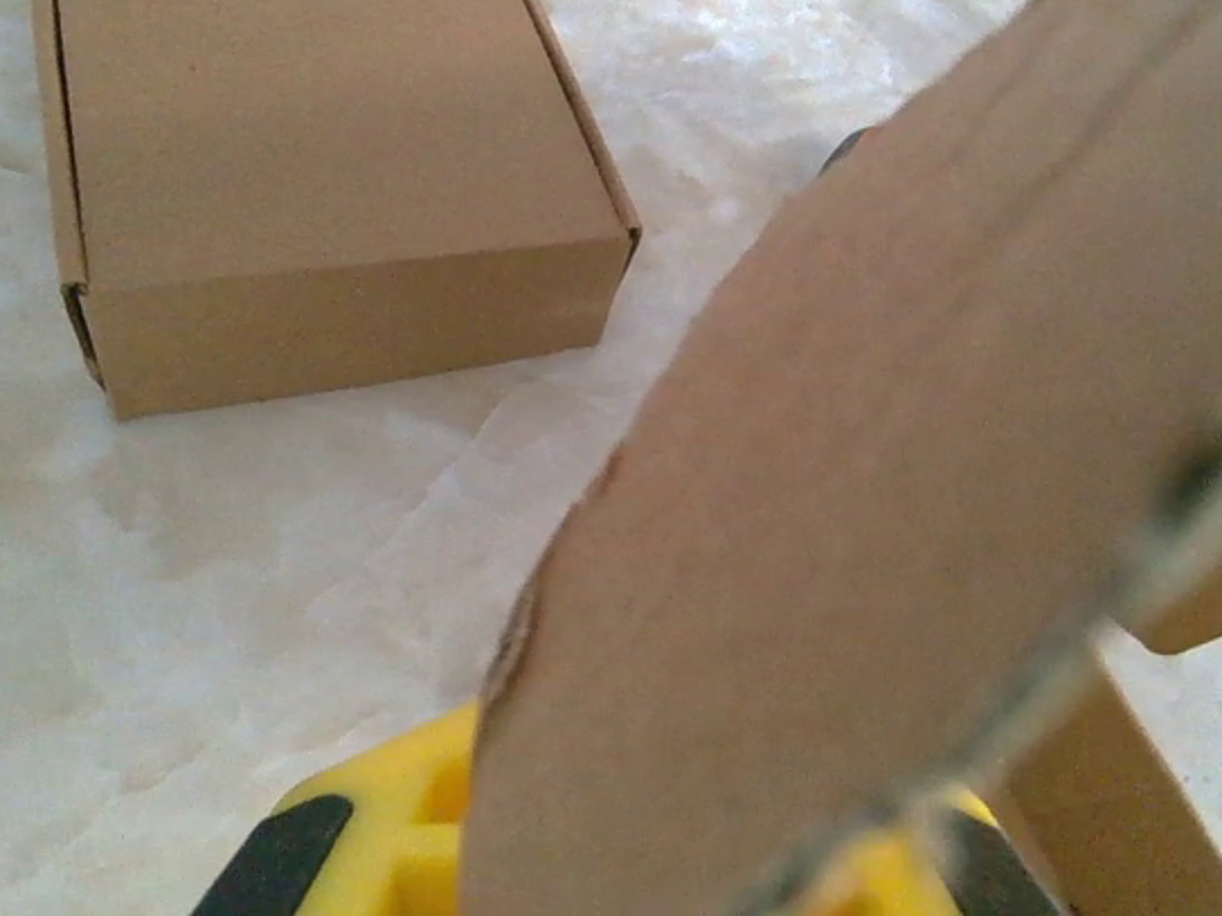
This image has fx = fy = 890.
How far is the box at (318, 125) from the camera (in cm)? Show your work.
True size ≈ 15.3 cm
Endpoints: (50, 161), (578, 91)
Apparent size = √((578 - 50)² + (161 - 91)²) = 533 px
Distance from the camera = focal length × true size / apparent size = 890 × 15.3 / 533 = 25.5 cm
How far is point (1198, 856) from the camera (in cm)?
21.9
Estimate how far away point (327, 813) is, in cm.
6.1
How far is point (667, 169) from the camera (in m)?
0.361
